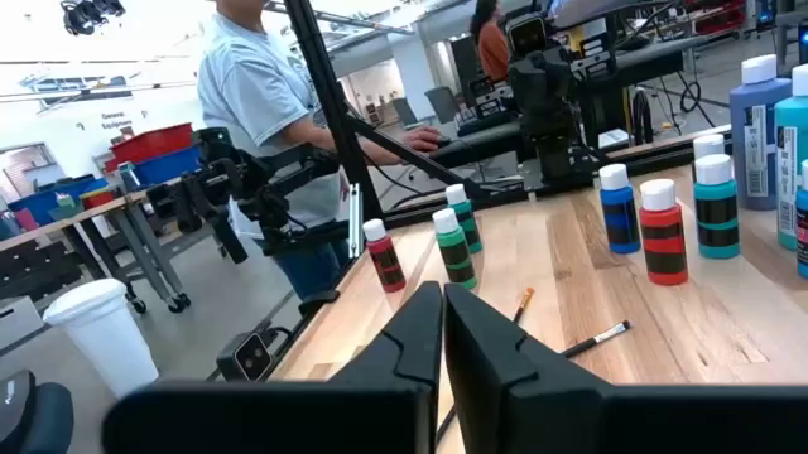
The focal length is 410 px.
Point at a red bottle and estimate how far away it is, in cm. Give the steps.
Location: (380, 244)
Opposite edges: (370, 221), (397, 289)
Size in the image = sqrt((397 - 370)^2 + (289 - 221)^2) = 73 px
Real size ≈ 10.0 cm
Depth = focal length * real size / size in the image = 410 * 10.0 / 73 = 56.2 cm
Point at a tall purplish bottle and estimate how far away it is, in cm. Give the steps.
Location: (764, 90)
Opposite edges: (760, 57), (760, 209)
Size in the image = 209 - 57 = 152 px
Real size ≈ 16.4 cm
Depth = focal length * real size / size in the image = 410 * 16.4 / 152 = 44.2 cm
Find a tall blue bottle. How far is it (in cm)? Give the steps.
Location: (615, 187)
Opposite edges: (612, 164), (625, 253)
Size in the image = sqrt((625 - 612)^2 + (253 - 164)^2) = 90 px
Real size ≈ 10.2 cm
Depth = focal length * real size / size in the image = 410 * 10.2 / 90 = 46.5 cm
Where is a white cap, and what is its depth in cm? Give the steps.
Location: (658, 189)
Opposite edges: (657, 179), (659, 209)
Size in the image = sqrt((659 - 657)^2 + (209 - 179)^2) = 30 px
Real size ≈ 2.8 cm
Depth = focal length * real size / size in the image = 410 * 2.8 / 30 = 38.3 cm
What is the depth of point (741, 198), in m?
0.47
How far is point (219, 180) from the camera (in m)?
0.84
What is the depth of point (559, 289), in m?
0.44
